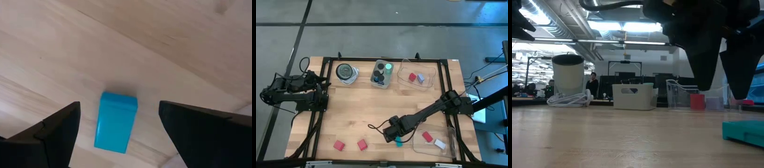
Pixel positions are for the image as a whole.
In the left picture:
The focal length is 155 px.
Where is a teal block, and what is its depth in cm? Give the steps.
Location: (115, 121)
Opposite edges: (97, 119), (133, 126)
Span in pixels = sqrt((133 - 97)^2 + (126 - 119)^2) = 37 px
True span ≈ 3.4 cm
Distance from the camera = focal length * true span / span in pixels = 155 * 3.4 / 37 = 14.2 cm
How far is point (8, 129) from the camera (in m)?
0.197
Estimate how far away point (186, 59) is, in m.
0.131
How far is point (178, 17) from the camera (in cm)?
11.8
